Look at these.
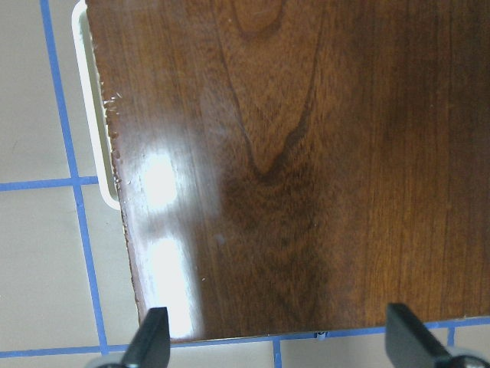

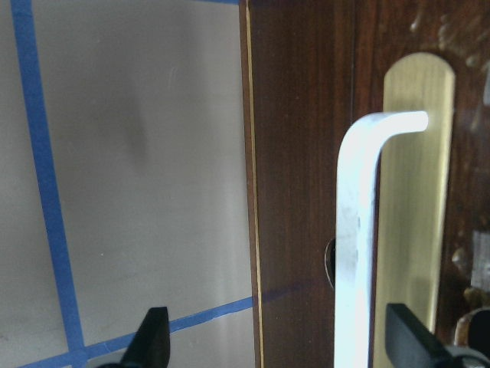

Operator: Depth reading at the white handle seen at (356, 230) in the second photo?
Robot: 12.6 cm
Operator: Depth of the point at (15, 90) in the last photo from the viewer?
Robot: 20.1 cm
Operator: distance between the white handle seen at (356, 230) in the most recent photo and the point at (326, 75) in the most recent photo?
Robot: 9.0 cm
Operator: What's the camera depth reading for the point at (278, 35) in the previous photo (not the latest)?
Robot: 21.5 cm
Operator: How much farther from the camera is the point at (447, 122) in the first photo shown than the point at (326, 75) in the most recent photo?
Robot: 4.5 cm
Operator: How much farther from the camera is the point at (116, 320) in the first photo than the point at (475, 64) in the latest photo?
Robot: 37.1 cm
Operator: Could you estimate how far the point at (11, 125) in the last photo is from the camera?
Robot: 20.4 cm
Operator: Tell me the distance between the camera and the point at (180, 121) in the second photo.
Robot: 24.8 cm
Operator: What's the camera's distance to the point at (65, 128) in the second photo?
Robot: 21.6 cm
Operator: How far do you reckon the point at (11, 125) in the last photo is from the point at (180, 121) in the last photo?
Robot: 10.0 cm
